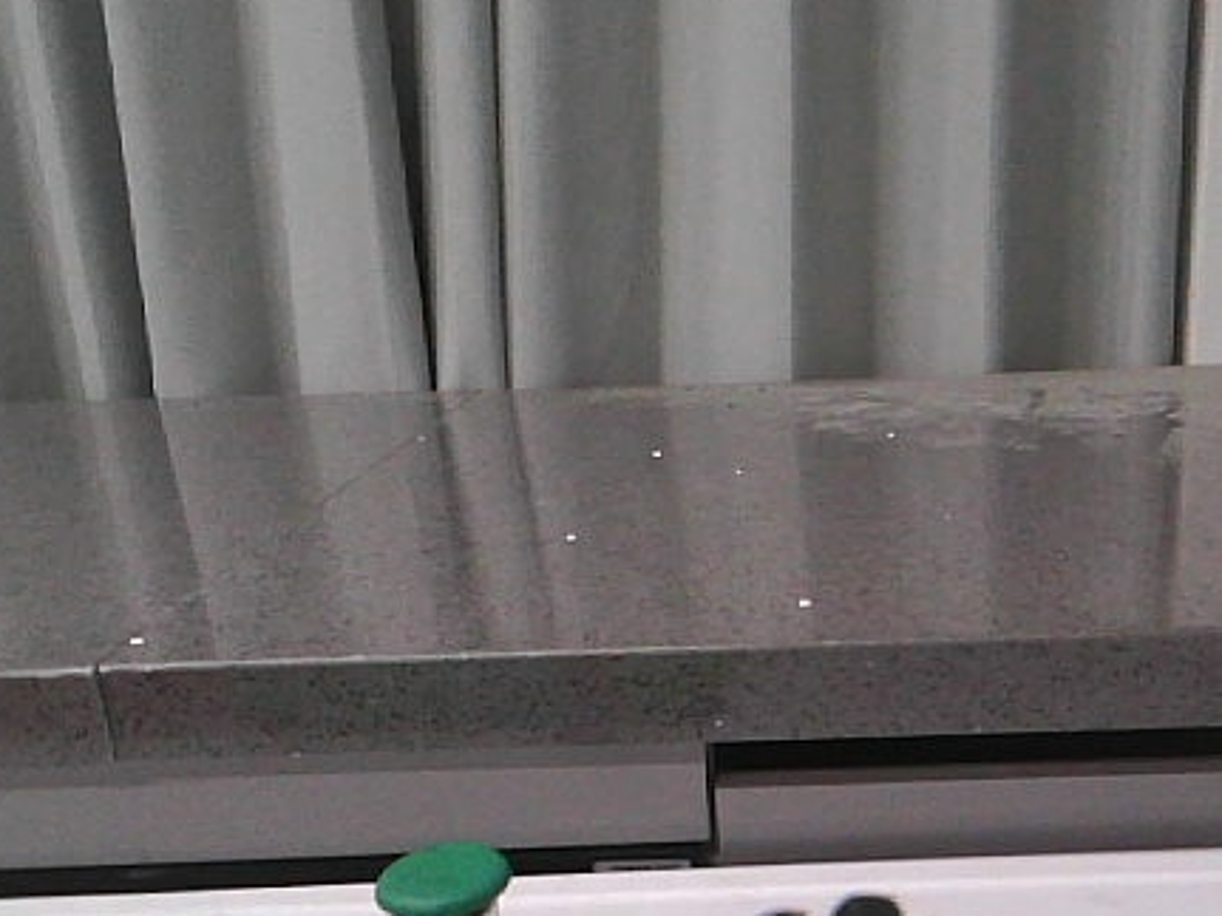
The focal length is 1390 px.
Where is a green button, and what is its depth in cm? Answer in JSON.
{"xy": [440, 886], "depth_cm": 40.8}
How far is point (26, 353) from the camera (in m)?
1.130
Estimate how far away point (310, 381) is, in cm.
112.8
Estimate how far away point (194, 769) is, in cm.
54.9
